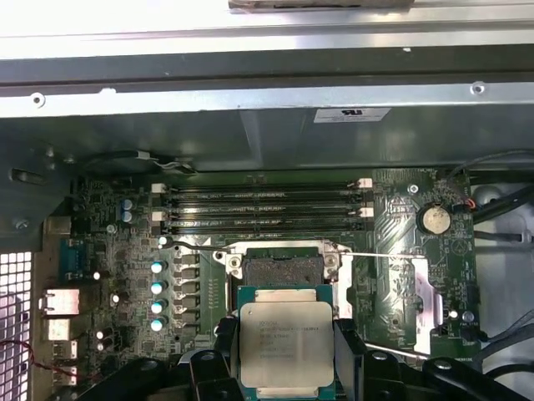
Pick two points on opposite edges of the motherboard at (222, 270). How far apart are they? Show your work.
True span ~ 30.4 cm
Endpoints: (59, 278), (474, 260)
Apparent span = sqrt((474 - 59)**2 + (278 - 260)**2) = 415 px
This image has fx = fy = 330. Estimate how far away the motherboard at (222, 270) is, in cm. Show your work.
Distance from the camera = focal length * true span / apparent span = 330 * 30.4 / 415 = 24.2 cm
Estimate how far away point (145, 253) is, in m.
0.25
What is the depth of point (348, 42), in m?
0.10
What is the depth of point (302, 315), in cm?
15.3
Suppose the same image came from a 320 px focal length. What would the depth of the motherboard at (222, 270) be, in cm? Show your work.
Distance from the camera = focal length * true span / apparent span = 320 * 30.4 / 415 = 23.4 cm
